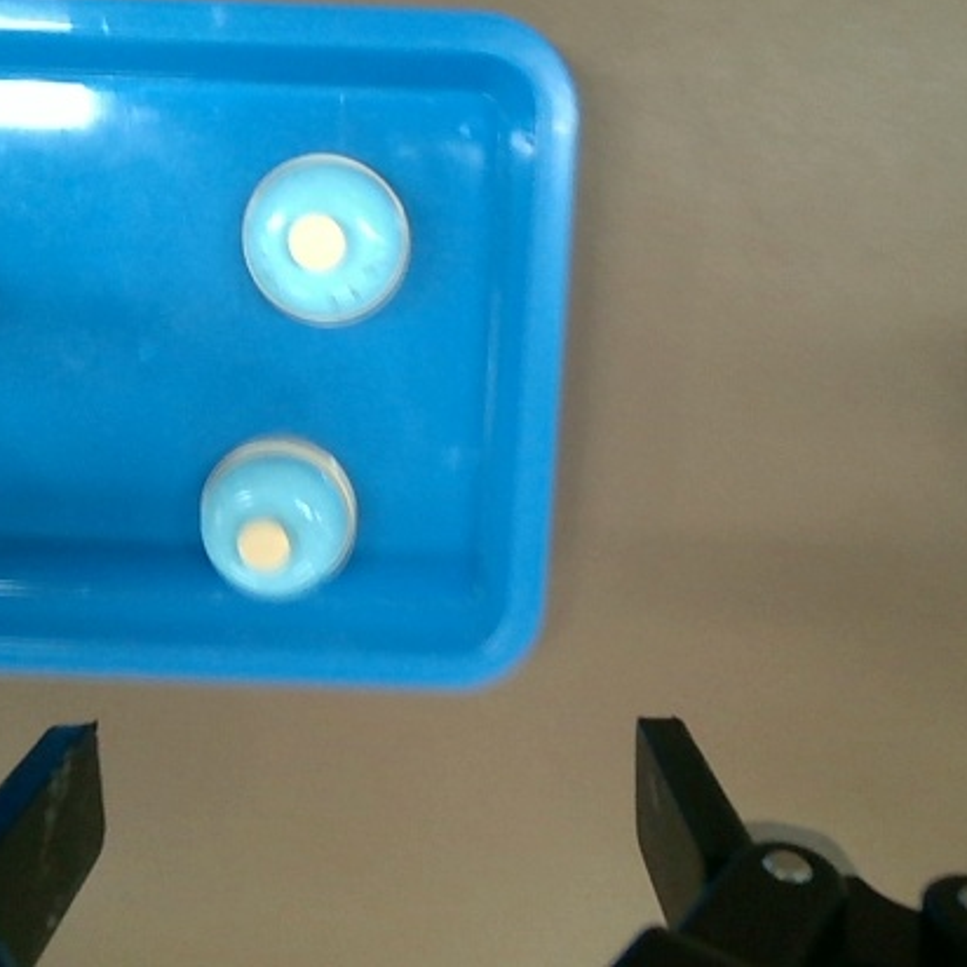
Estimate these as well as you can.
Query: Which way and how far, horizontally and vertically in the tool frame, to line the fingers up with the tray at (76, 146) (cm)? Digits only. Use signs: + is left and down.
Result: 12.7, -14.0
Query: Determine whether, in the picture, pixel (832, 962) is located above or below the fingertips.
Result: below
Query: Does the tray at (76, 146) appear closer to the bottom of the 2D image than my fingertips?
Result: no
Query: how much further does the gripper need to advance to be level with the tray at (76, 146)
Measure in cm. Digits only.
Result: 21.4
